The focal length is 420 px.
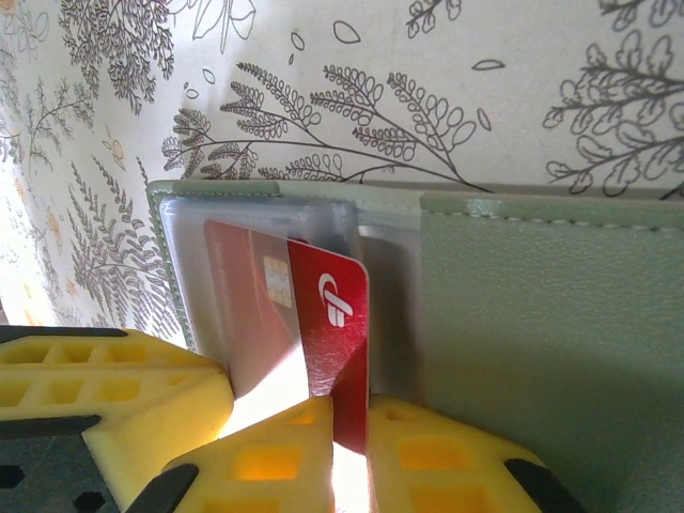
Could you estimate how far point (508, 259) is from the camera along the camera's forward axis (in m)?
0.065

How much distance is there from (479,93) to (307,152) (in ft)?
0.136

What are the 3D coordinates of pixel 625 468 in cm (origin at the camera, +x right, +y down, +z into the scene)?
(4.3, 3.3, 6.4)

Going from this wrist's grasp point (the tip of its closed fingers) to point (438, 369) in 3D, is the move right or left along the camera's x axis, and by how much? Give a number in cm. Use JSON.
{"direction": "right", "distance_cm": 1.7}

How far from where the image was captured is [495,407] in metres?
0.074

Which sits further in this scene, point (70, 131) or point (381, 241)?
point (70, 131)

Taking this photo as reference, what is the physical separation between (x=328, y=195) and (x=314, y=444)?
51 mm

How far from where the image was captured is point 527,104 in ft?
0.204

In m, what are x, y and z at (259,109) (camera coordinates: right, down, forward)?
(-0.021, -0.036, 0.101)

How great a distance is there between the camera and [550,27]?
5.7cm

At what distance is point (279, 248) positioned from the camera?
92 mm

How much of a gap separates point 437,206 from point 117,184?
14.8 centimetres

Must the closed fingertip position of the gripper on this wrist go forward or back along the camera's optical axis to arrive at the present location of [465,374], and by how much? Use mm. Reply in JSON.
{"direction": "back", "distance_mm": 17}

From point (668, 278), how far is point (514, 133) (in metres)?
0.029

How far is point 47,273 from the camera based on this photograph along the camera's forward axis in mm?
297

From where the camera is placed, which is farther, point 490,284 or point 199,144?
point 199,144

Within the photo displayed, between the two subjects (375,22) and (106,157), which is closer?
(375,22)

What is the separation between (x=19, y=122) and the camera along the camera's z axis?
23.3 cm

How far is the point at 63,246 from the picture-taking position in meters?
0.250

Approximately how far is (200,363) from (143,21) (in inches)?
4.03

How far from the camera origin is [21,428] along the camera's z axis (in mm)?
86

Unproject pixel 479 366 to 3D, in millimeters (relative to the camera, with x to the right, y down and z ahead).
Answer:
(24, 19, 74)

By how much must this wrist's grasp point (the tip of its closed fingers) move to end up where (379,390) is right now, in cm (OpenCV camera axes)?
(0.7, -0.4, 0.5)

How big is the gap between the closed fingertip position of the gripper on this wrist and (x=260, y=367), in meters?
0.031

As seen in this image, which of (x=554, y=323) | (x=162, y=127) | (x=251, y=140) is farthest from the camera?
(x=162, y=127)

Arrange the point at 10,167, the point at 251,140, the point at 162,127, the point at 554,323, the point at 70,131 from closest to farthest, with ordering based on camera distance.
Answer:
the point at 554,323, the point at 251,140, the point at 162,127, the point at 70,131, the point at 10,167

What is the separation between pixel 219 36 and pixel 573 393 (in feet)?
0.353
